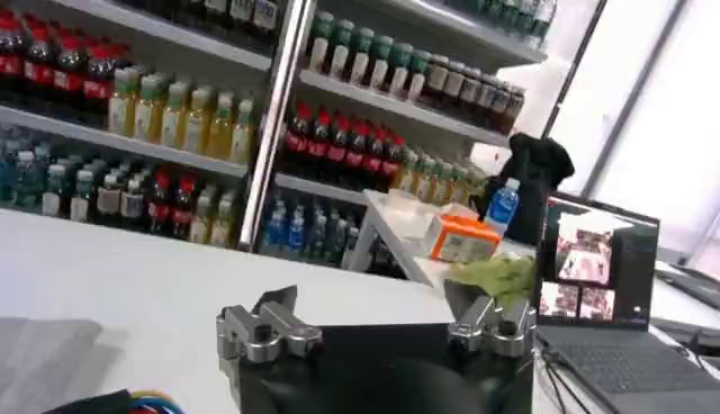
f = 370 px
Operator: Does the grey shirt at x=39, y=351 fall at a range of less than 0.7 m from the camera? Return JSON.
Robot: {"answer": true}
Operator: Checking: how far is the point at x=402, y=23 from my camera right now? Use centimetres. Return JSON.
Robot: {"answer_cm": 148.1}
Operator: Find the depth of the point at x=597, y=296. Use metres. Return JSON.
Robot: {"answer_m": 0.712}
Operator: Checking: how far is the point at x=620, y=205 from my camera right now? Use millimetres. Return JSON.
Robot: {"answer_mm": 2524}
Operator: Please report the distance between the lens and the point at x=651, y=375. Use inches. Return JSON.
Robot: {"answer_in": 23.8}
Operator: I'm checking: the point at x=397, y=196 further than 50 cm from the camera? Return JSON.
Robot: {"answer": true}
